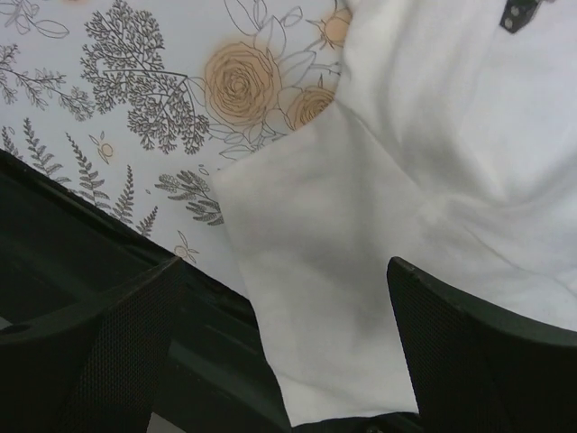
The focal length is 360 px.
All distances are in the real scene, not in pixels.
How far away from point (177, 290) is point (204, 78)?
0.350ft

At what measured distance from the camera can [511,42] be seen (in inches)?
5.64

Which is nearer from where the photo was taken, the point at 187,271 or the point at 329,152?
the point at 329,152

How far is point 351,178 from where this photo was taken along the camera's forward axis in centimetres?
17.6

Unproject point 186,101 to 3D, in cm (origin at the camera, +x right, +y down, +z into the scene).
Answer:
(-5.4, -6.2, 18.4)

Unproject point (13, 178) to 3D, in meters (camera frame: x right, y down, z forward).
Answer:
(-0.180, -0.028, 0.229)

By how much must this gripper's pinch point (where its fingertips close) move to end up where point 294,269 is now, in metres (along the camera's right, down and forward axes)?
(0.004, 0.008, 0.052)

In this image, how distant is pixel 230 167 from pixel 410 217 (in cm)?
9.6

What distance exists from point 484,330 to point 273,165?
0.420ft

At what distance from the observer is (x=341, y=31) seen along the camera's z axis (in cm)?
15.7

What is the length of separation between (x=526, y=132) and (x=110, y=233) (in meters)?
0.235

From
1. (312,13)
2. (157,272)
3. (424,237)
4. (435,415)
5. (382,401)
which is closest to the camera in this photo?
(435,415)

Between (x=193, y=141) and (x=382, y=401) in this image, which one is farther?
(x=382, y=401)

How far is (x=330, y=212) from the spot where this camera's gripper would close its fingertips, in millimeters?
49

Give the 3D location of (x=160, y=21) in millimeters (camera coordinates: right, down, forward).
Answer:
(-63, -99, 174)

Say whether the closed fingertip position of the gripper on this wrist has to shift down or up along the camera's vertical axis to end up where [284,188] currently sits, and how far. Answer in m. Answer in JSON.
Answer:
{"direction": "up", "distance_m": 0.036}

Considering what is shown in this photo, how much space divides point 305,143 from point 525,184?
4.04 inches

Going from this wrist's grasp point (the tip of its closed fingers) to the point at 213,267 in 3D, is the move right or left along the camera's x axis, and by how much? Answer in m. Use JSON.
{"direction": "left", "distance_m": 0.044}

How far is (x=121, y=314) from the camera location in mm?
93

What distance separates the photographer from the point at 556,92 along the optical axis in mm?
145

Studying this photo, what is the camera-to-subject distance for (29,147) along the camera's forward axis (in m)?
0.218

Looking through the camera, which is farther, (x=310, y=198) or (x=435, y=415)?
(x=310, y=198)

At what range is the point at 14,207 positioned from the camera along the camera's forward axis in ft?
0.780

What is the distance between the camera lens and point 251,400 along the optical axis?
0.243 metres

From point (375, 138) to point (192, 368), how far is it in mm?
195

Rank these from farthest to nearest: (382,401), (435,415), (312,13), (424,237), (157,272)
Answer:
(382,401), (424,237), (312,13), (157,272), (435,415)

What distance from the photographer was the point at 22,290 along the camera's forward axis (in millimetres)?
261
